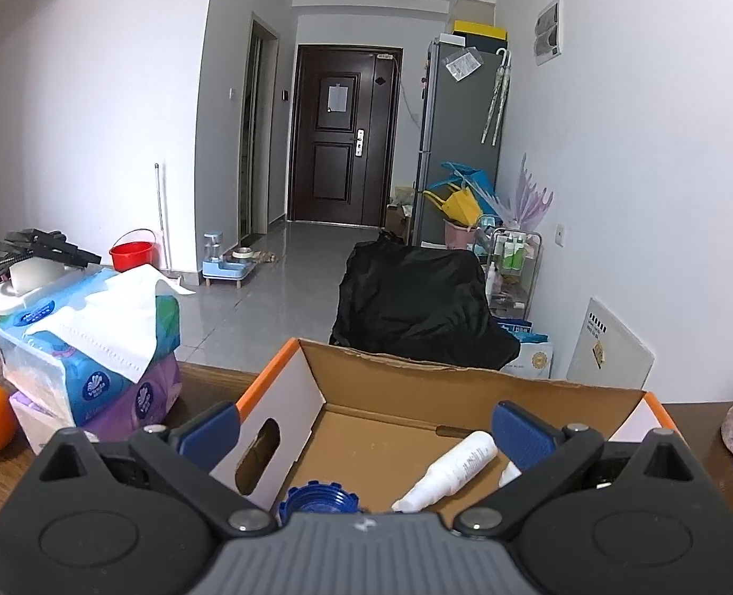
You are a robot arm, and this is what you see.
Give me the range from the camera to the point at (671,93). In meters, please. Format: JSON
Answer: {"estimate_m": 0.7}
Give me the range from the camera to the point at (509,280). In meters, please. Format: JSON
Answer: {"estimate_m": 1.8}
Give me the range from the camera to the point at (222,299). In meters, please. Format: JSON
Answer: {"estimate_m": 2.4}
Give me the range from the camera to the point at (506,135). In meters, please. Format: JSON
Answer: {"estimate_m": 2.5}
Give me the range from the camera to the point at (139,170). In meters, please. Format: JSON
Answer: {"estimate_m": 2.3}
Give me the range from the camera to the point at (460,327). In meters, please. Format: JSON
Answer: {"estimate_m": 1.3}
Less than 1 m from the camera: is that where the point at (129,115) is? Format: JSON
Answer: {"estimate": false}
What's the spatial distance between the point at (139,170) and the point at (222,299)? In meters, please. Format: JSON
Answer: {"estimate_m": 1.1}
